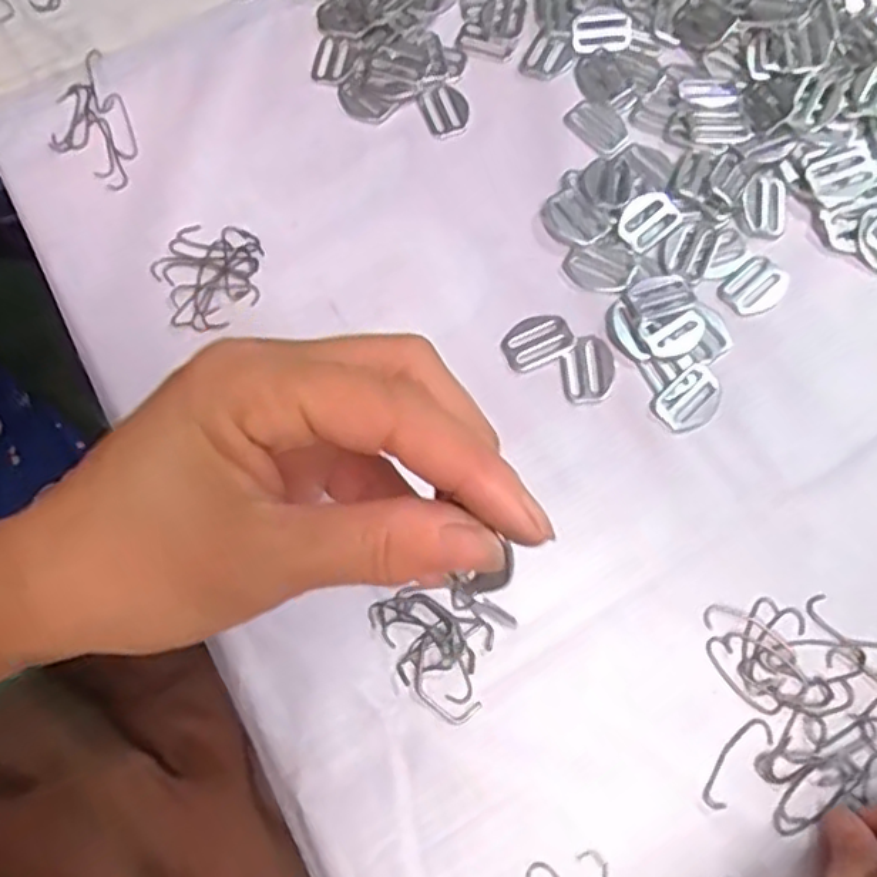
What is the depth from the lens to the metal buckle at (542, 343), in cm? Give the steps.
Edge pixels: (504, 356), (568, 326)
True size across the view ~ 3.3 cm
Apparent size = sqrt((568 - 504)**2 + (356 - 326)**2) = 71 px
Focal length ~ 800 px
Distance from the camera = focal length * true size / apparent size = 800 * 3.3 / 71 = 37.2 cm
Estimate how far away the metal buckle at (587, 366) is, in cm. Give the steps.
Edge pixels: (586, 335), (586, 403)
True size across the view ~ 3.2 cm
Apparent size = 403 - 335 = 68 px
Distance from the camera = focal length * true size / apparent size = 800 * 3.2 / 68 = 37.6 cm
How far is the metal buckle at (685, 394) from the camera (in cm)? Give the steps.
Edge pixels: (664, 424), (716, 377)
True size across the view ~ 3.2 cm
Apparent size = sqrt((716 - 664)**2 + (424 - 377)**2) = 70 px
Distance from the camera = focal length * true size / apparent size = 800 * 3.2 / 70 = 36.6 cm
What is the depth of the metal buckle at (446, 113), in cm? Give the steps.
Edge pixels: (434, 84), (456, 133)
True size across the view ~ 2.9 cm
Apparent size = sqrt((456 - 434)**2 + (133 - 84)**2) = 54 px
Distance from the camera = focal length * true size / apparent size = 800 * 2.9 / 54 = 43.0 cm
